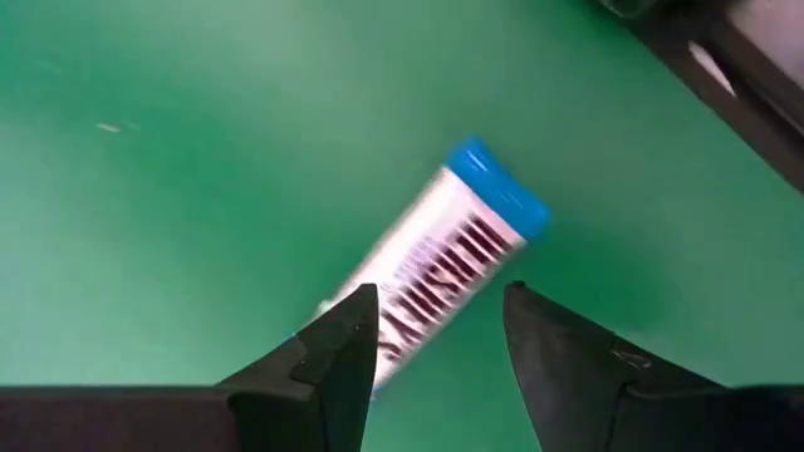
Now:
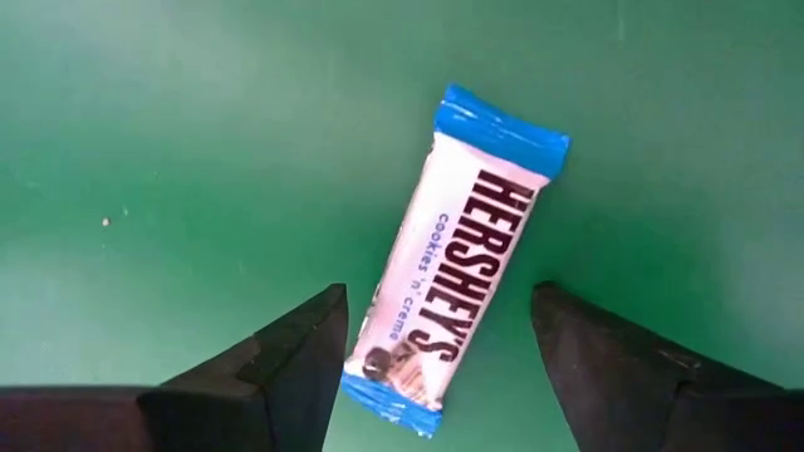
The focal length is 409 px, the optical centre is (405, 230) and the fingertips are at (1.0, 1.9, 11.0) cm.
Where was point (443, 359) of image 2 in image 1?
[390, 359]
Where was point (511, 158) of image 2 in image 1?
[501, 213]
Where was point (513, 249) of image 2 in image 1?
[478, 287]
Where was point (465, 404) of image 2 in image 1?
[398, 401]
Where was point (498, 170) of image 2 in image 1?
[487, 219]
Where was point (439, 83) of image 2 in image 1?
[451, 132]
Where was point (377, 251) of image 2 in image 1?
[350, 251]
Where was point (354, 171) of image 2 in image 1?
[354, 177]
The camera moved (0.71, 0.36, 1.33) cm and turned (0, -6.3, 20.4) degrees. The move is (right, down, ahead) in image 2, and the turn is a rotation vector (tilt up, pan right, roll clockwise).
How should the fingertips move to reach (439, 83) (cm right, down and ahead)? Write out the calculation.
In image 1: (451, 132)
Lens distortion: small
Without the rotation = (451, 132) rotated by (0, 6.3, -20.4) degrees = (458, 113)
Parallax in y = 113 - 83 = 30 px
Pixels from centre = 113 - 230 = -117 px
Depth = (focal length * move down - pixels from centre * move ahead) / parallax = (409 * 0.36 - (-117) * 1.33) / 30 = (147.24 - (-155.61)) / 30 = 302.85 / 30 = 10.1 cm
Right of the camera = (x - centre x) * depth / focal length = (439 - 405) * 10.1 / 409 = 0.8 cm
Down from the camera = (y - centre y) * depth / focal length = (83 - 230) * 10.1 / 409 = -3.6 cm
From the fingertips = (right, down, depth) - fingertips = (0.8, -3.6, 10.1) - (1.0, 1.9, 11.0) = (-0.2, -5.5, -0.9) cm
If I closed now, would that point be between the fingertips? no
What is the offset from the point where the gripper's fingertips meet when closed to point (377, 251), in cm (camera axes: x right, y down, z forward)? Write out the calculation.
In image 1: (350, 251)
Lens distortion: small
Without the rotation = (350, 251) rotated by (0, 6.3, -20.4) degrees = (405, 261)
Parallax in x = 405 - 377 = 28 px
Pixels from centre = 405 - 405 = 0 px
Depth = (focal length * move right - pixels from centre * move ahead) / parallax = (409 * 0.71 - 0 * 1.33) / 28 = (290.39 - 0) / 28 = 290.39 / 28 = 10.4 cm
Right of the camera = (x - centre x) * depth / focal length = (377 - 405) * 10.4 / 409 = -0.7 cm
Down from the camera = (y - centre y) * depth / focal length = (251 - 230) * 10.4 / 409 = 0.5 cm
From the fingertips = (right, down, depth) - fingertips = (-0.7, 0.5, 10.4) - (1.0, 1.9, 11.0) = (-1.7, -1.4, -0.6) cm
If I closed now, would that point be between the fingertips? maybe
